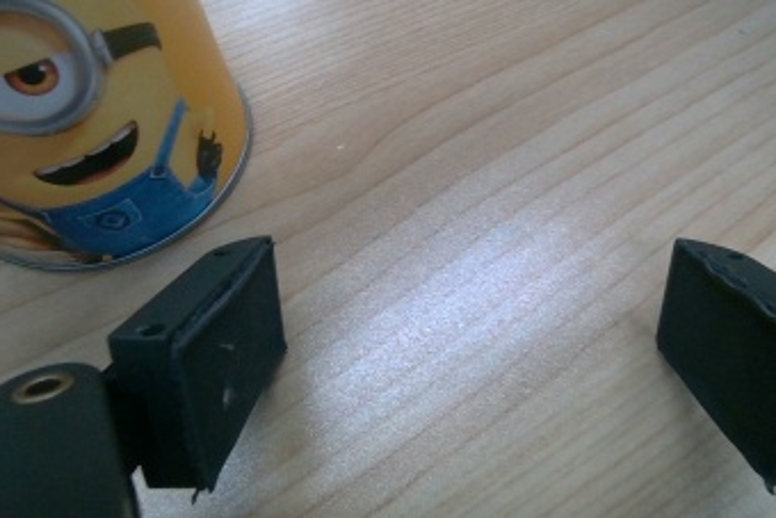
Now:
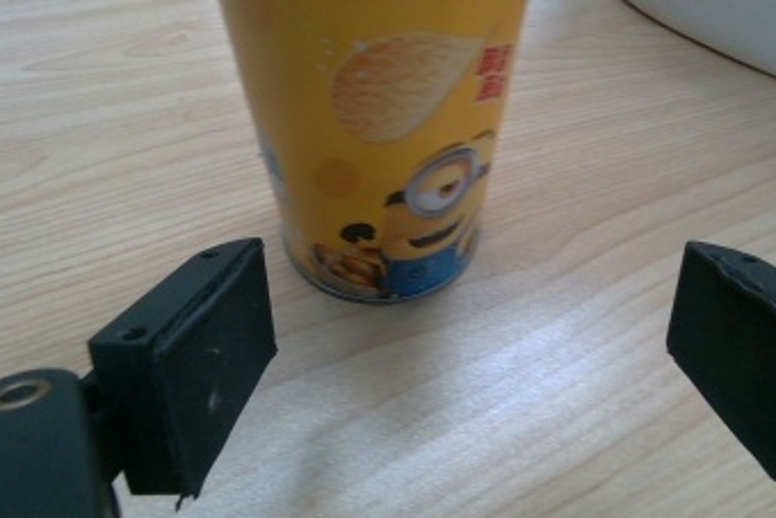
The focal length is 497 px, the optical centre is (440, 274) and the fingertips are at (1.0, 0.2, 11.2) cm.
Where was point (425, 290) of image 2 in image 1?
[157, 243]
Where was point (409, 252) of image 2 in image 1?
[60, 193]
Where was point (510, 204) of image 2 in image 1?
[301, 99]
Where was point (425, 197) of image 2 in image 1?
out of view
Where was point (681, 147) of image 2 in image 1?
out of view
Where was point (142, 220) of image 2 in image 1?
out of view
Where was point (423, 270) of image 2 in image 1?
[122, 216]
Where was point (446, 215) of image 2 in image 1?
[79, 125]
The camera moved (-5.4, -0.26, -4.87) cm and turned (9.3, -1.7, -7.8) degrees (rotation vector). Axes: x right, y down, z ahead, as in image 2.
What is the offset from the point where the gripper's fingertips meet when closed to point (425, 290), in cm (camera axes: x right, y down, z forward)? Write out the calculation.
Match in image 1: (157, 243)
Lens distortion: small
With the camera's turn undone = (157, 243) rotated by (-9.3, 1.7, 7.8) degrees = (178, 287)
Disparity in x = 178 − 425 = -247 px
Pixels from centre = 178 − 440 = -262 px
Depth = (focal length × move right − pixels from centre × move ahead) ÷ disparity = (497 × (-5.4) − (-262) × (-4.87)) ÷ (-247) = (-2683.8 − 1275.94) ÷ (-247) = -3959.74 ÷ (-247) = 16.0 cm
Right of the camera = (x − centre x) × depth ÷ focal length = (425 − 440) × 16.0 ÷ 497 = -0.5 cm
Down from the camera = (y − centre y) × depth ÷ focal length = (290 − 274) × 16.0 ÷ 497 = 0.5 cm
From the fingertips = (right, down, depth) − fingertips = (-0.5, 0.5, 16.0) − (1.0, 0.2, 11.2) = (-1.5, 0.3, 4.8) cm
Is that point where the fingertips would close? no
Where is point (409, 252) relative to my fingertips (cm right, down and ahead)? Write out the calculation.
Match in image 1: (60, 193)
Lens distortion: small
With the camera's turn undone = (60, 193) rotated by (-9.3, 1.7, 7.8) degrees = (99, 227)
Disparity in x = 99 − 409 = -310 px
Pixels from centre = 99 − 440 = -341 px
Depth = (focal length × move right − pixels from centre × move ahead) ÷ disparity = (497 × (-5.4) − (-341) × (-4.87)) ÷ (-310) = (-2683.8 − 1660.67) ÷ (-310) = -4344.47 ÷ (-310) = 14.0 cm
Right of the camera = (x − centre x) × depth ÷ focal length = (409 − 440) × 14.0 ÷ 497 = -0.9 cm
Down from the camera = (y − centre y) × depth ÷ focal length = (252 − 274) × 14.0 ÷ 497 = -0.6 cm
From the fingertips = (right, down, depth) − fingertips = (-0.9, -0.6, 14.0) − (1.0, 0.2, 11.2) = (-1.9, -0.8, 2.8) cm
Is that point where the fingertips would close? no
